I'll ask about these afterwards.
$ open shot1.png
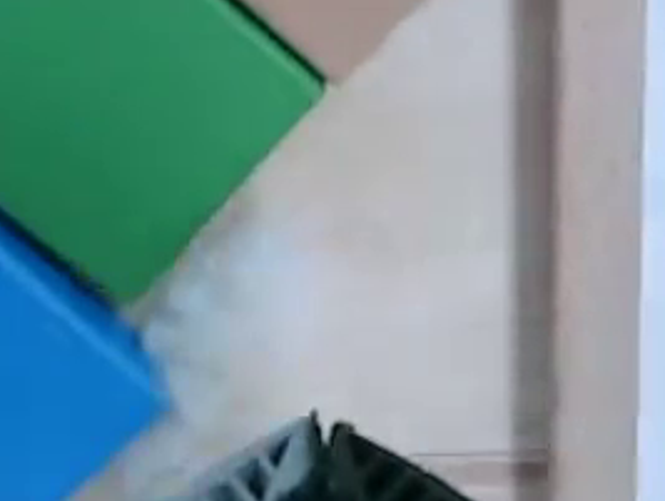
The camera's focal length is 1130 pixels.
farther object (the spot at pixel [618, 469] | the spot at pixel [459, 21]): the spot at pixel [618, 469]
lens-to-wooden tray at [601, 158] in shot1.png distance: 13 centimeters
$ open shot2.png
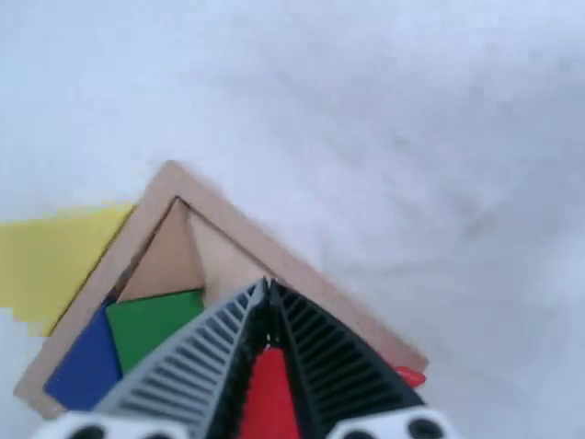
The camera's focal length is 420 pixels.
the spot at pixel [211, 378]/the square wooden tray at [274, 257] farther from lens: the square wooden tray at [274, 257]
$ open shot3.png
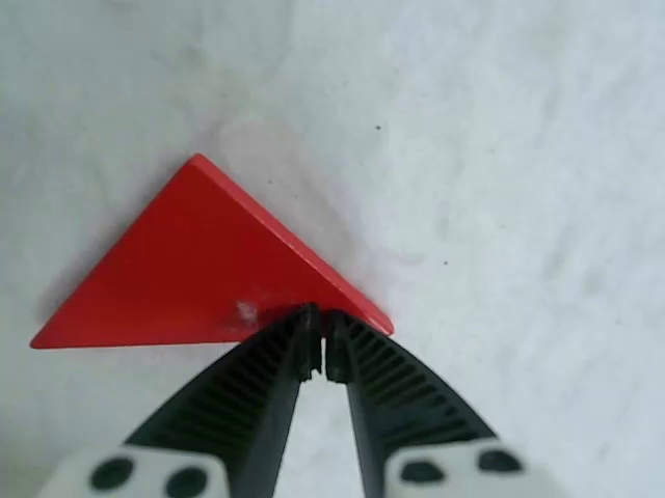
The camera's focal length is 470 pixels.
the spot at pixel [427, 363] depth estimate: 14 centimeters
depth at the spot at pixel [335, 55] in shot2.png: 13 centimeters
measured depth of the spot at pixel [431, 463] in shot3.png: 8 centimeters
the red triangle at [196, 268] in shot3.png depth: 12 centimeters
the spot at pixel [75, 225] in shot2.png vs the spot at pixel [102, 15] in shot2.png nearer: the spot at pixel [102, 15] in shot2.png
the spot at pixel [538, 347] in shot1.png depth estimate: 14 centimeters
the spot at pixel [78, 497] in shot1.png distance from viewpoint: 15 centimeters
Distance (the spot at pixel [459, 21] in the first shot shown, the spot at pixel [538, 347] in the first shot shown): 4 centimeters
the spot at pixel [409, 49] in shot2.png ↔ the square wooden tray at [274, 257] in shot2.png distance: 8 centimeters
